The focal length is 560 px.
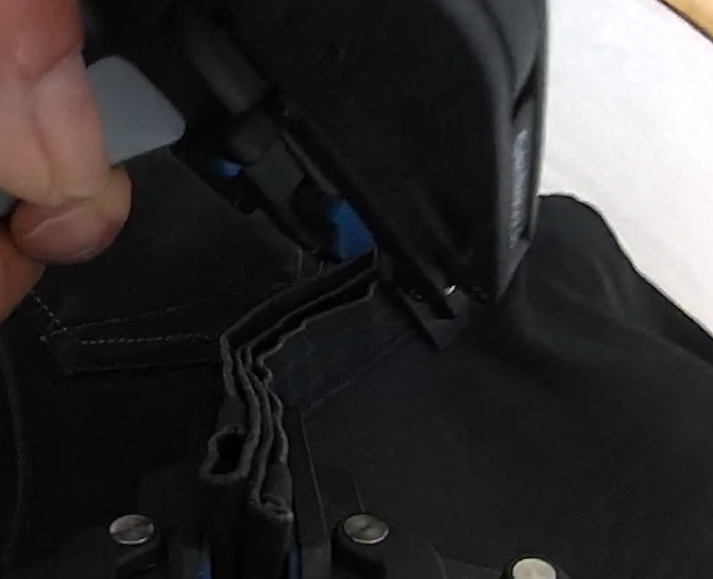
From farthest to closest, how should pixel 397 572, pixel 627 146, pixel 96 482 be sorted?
pixel 627 146 > pixel 96 482 > pixel 397 572

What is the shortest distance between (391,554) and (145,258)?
0.467ft

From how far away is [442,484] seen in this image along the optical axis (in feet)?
0.555

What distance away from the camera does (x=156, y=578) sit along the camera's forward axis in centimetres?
7.3

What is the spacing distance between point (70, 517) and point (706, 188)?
452 mm

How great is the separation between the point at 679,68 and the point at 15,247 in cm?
71.0

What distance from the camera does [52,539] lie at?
0.129 meters

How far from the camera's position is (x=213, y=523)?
84mm

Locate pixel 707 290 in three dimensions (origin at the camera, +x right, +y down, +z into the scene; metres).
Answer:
(0.213, 0.002, 0.284)

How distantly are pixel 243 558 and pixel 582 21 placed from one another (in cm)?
60.5

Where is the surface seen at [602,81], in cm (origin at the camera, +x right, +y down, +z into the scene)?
(21.8, -17.0, 41.7)

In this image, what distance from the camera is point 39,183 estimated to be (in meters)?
0.059

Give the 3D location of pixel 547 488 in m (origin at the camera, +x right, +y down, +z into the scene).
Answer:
(0.068, 0.067, 0.174)

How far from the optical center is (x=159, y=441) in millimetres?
153

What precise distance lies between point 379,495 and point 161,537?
0.314ft

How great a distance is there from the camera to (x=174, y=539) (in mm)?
82

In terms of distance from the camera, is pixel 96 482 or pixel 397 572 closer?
pixel 397 572

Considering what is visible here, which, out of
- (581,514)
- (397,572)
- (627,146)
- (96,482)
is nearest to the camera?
(397,572)

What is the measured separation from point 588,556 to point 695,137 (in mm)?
415

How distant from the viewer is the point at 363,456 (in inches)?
6.62

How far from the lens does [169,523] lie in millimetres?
85

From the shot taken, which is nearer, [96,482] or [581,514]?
[96,482]

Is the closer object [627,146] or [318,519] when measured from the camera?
[318,519]
